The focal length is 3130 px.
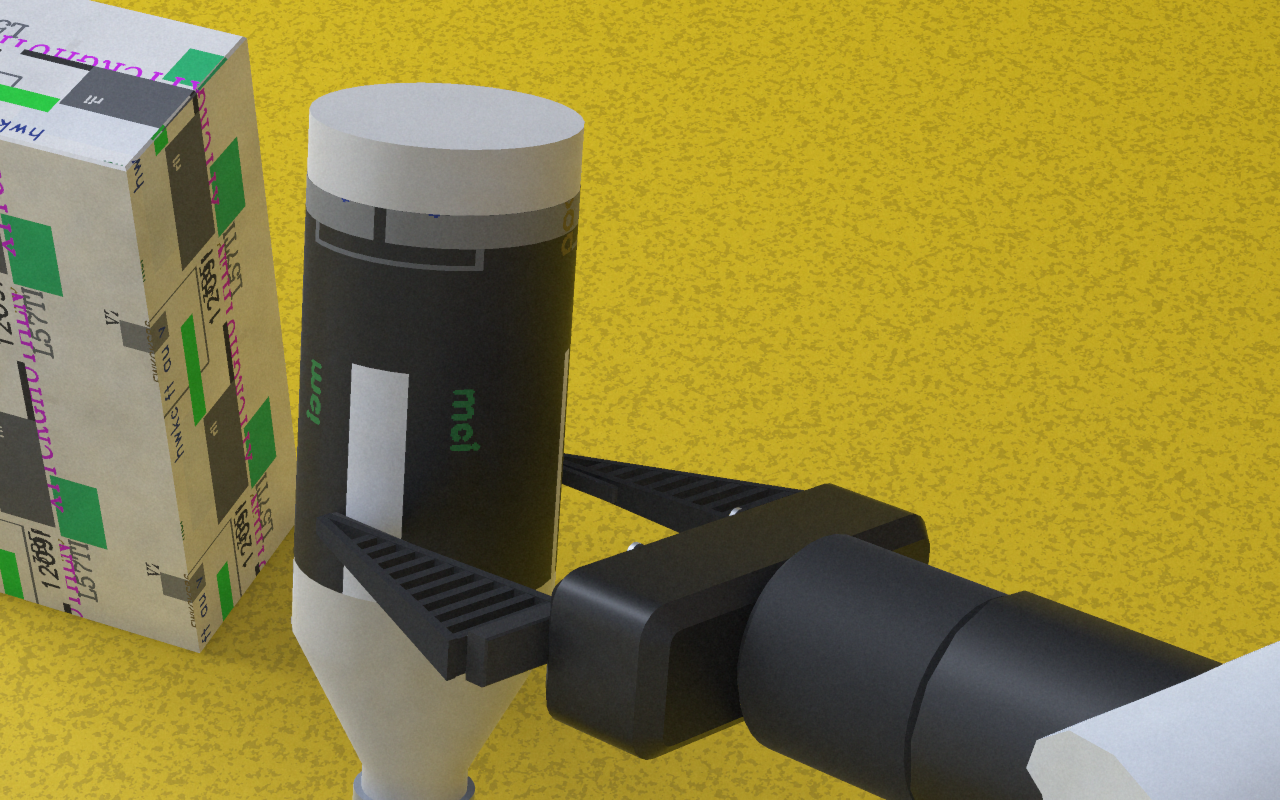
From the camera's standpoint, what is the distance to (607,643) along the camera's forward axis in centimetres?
64.4

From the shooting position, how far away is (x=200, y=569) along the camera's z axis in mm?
875

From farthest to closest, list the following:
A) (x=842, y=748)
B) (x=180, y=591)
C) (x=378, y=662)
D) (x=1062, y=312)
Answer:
(x=1062, y=312)
(x=180, y=591)
(x=378, y=662)
(x=842, y=748)

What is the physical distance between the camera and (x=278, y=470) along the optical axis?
2.979 ft

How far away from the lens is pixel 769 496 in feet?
2.441

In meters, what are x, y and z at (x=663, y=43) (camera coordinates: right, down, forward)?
(0.008, -0.127, 1.117)

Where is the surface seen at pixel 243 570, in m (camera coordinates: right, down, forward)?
(-0.114, 0.049, 0.902)

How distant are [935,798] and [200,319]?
0.966 ft

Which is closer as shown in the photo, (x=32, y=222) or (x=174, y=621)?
(x=32, y=222)

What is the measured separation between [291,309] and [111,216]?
21.9 cm

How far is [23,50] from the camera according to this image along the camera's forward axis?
0.817 metres

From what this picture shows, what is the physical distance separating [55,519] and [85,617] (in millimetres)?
37

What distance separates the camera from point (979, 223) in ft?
3.396

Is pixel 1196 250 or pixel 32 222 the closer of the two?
pixel 32 222

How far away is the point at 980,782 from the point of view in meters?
0.613

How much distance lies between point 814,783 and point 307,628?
0.175 meters

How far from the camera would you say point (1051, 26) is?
1.122m
